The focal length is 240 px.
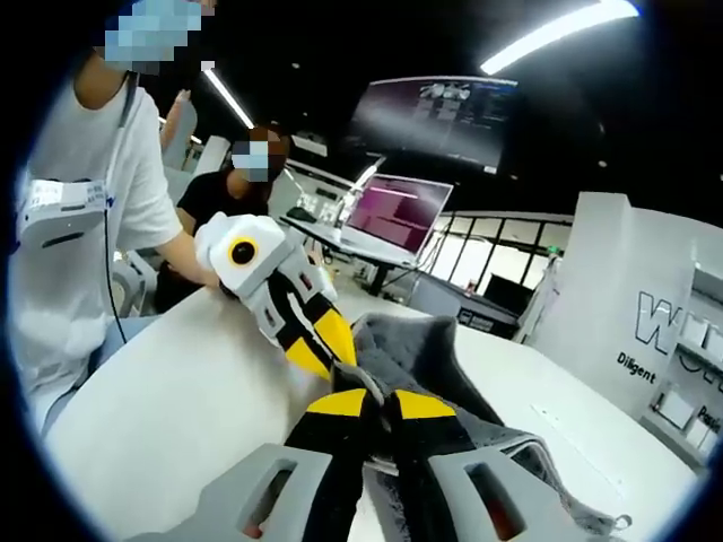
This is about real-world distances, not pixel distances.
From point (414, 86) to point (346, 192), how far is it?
534.7 centimetres

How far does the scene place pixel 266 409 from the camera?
0.522ft

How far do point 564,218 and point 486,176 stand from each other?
3728mm

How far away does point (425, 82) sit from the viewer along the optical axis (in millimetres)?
602

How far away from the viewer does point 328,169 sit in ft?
17.408

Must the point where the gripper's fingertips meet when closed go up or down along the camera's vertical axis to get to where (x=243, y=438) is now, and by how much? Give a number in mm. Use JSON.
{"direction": "down", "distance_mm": 53}

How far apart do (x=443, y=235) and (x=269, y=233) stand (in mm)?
6143

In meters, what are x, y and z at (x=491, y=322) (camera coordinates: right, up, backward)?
(1.280, -0.439, -2.411)

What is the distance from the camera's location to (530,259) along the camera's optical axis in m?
3.504

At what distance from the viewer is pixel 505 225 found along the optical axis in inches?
166.49

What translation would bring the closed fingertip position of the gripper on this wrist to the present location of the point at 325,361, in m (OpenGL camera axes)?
(-0.051, -0.007, -0.052)

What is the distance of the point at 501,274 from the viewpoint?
13.236 feet

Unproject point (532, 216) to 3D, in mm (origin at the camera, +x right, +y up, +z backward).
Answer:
(2838, 1209, -3558)

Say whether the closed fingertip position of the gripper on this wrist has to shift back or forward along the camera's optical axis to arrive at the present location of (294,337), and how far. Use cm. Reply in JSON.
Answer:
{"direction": "forward", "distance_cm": 6.4}

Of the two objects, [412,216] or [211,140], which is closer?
[412,216]

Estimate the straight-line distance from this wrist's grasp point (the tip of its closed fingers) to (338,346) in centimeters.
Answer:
6.4

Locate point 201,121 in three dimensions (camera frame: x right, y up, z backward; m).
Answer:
(-3.401, 3.147, -2.884)

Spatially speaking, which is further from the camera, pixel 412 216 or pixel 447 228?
pixel 447 228

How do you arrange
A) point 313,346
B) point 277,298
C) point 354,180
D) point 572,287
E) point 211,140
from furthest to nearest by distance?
point 354,180
point 211,140
point 572,287
point 277,298
point 313,346

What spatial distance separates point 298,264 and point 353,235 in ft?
1.874

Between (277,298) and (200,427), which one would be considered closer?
(200,427)

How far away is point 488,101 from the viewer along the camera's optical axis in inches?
19.12

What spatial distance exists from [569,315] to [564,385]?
2.081m

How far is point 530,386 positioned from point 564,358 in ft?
7.371

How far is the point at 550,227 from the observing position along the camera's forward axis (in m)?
3.194

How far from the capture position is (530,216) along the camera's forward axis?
11.853ft

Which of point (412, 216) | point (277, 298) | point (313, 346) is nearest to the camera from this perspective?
point (313, 346)
